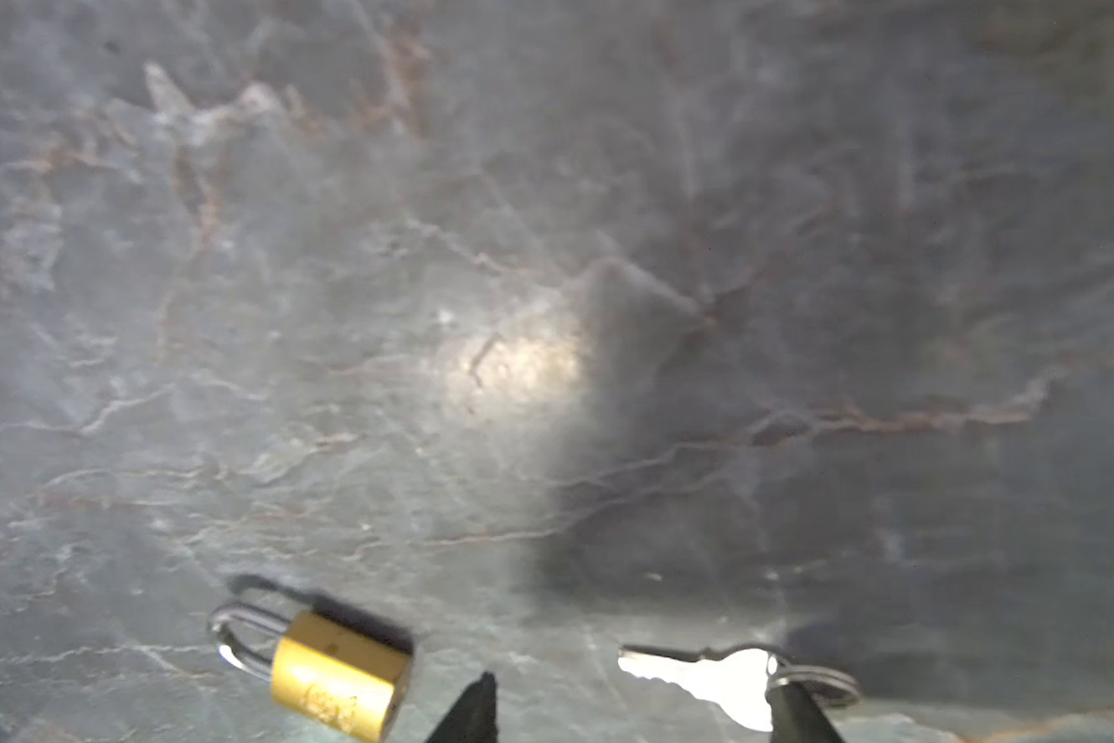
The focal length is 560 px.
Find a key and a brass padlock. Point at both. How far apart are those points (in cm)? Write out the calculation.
Key: pixel (727, 679), depth ≈ 10.2 cm
Brass padlock: pixel (336, 676), depth ≈ 11.1 cm
Difference in the image plane ≈ 7.6 cm
Depth difference = 11.1 − 10.2 = 0.9 cm
Distance = √(difference in the image plane² + depth difference²) = √(7.6² + 0.9²) = 7.7 cm
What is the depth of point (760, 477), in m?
0.080
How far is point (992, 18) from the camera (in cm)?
5.1
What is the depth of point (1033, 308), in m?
0.062
